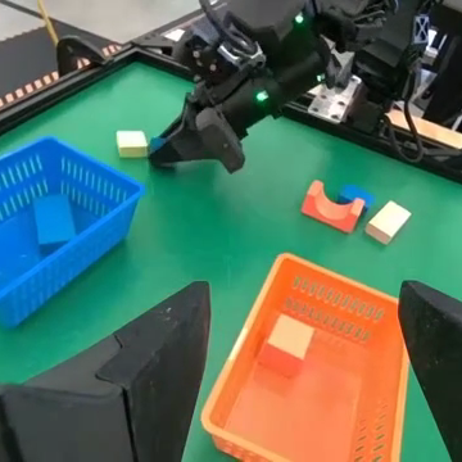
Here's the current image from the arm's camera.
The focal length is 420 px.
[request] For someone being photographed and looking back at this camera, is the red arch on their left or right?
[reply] left
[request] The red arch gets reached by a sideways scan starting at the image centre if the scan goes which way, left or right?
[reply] right
